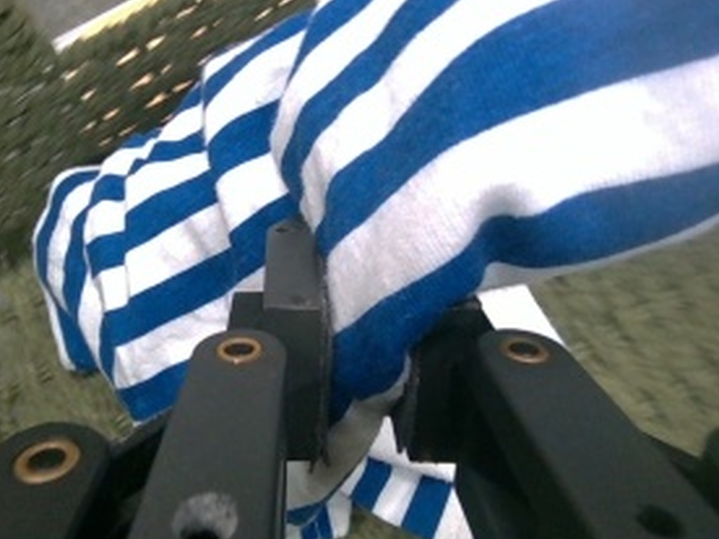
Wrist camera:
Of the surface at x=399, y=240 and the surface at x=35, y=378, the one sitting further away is the surface at x=35, y=378.
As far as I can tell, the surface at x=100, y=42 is 15.4cm from the camera.
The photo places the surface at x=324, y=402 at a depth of 8.5cm.
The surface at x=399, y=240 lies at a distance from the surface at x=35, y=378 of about 16.2cm.
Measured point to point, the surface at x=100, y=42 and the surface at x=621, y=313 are 18.3cm apart.
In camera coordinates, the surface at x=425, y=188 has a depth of 7.0cm.
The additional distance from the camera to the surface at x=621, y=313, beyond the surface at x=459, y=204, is 12.7cm.
